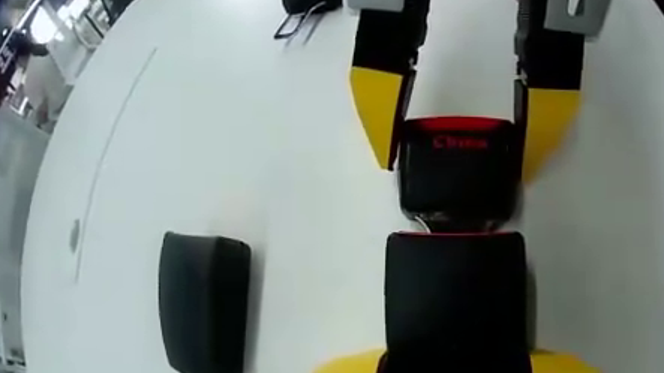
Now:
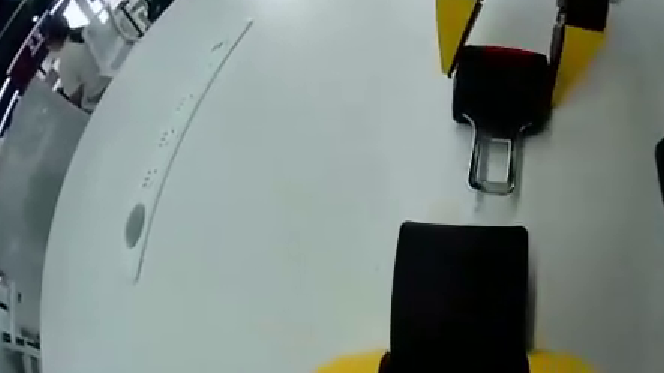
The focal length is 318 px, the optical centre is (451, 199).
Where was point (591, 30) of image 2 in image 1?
moved
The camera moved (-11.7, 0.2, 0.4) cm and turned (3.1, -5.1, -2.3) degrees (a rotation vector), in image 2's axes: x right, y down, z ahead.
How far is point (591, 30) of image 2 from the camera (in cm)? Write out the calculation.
Same point in image 1: it moved, so can't triangulate
Estimated depth ≈ 13.3 cm
